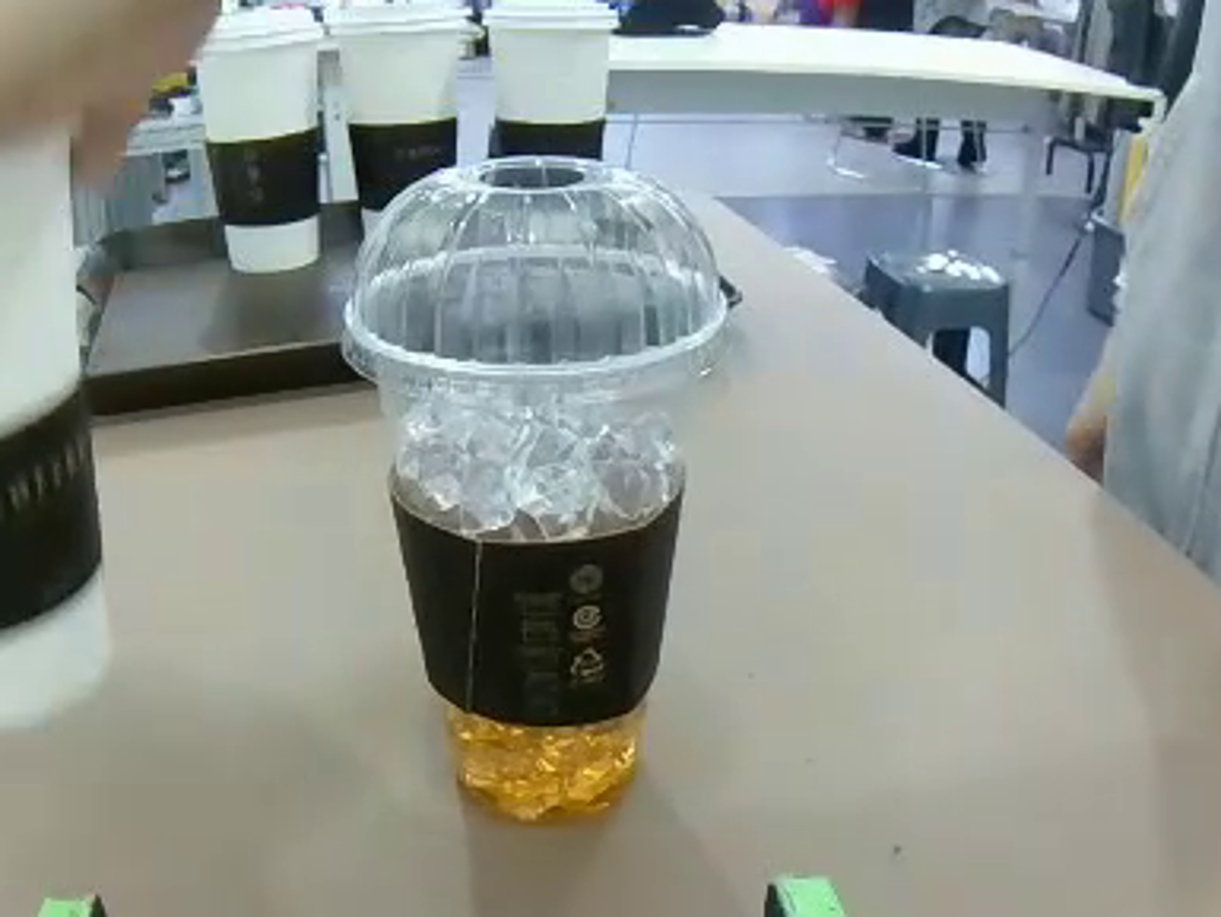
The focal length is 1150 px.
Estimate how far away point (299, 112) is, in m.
0.688
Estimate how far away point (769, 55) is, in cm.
184.7
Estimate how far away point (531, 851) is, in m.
0.315
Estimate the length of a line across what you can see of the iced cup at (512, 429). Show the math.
True span ≈ 16.0 cm
Endpoints: (451, 747), (565, 161)
Span in pixels = √((565 - 451)² + (747 - 161)²) = 597 px
